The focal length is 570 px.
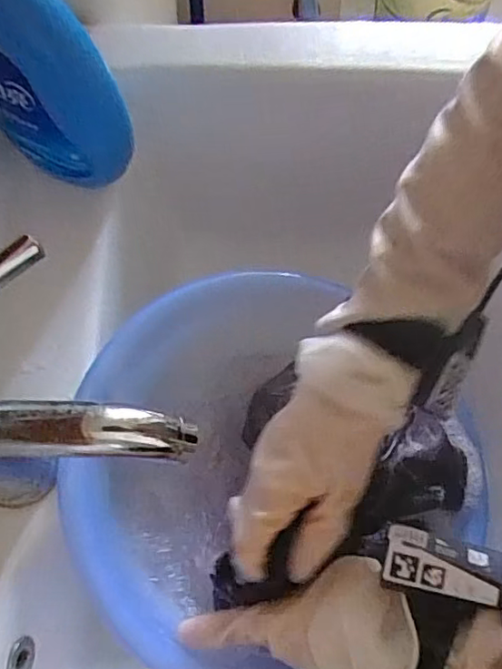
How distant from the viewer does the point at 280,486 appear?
1.079ft

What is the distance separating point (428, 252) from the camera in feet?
1.00

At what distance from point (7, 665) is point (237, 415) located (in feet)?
0.89

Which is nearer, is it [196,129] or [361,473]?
[361,473]

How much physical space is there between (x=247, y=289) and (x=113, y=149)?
141 mm

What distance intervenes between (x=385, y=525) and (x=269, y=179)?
1.113 feet

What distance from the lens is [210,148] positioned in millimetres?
536

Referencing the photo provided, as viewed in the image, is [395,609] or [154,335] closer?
[395,609]

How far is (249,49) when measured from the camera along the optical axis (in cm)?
52.1

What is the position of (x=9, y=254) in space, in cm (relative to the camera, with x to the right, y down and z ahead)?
(-9.4, -3.0, 24.1)

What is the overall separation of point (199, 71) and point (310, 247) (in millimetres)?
209

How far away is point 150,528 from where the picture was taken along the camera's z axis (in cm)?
46.9

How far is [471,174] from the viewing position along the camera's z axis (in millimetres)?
294

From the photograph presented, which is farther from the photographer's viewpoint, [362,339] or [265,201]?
[265,201]

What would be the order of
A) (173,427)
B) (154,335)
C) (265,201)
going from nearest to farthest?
(173,427) < (154,335) < (265,201)

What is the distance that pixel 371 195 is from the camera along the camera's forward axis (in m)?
0.58

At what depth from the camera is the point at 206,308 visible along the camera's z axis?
0.47m

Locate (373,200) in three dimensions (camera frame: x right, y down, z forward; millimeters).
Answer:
(125, -131, 584)

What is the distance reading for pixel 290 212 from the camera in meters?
0.59

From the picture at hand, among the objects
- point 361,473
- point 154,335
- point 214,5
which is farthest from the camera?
point 214,5

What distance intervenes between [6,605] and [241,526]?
0.17 m

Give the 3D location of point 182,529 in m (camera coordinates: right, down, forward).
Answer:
(-0.058, 0.167, 0.476)

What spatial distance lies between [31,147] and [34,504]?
0.26 metres
